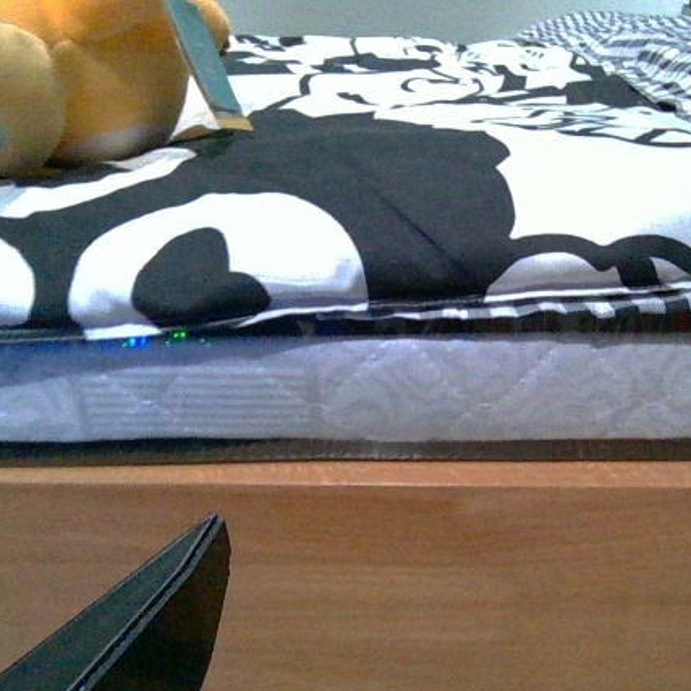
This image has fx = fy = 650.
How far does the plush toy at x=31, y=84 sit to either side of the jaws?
left: 7.3 inches
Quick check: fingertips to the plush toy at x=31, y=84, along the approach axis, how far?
about 9.2 inches
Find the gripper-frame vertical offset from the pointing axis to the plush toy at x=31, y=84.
up: 1.9 inches
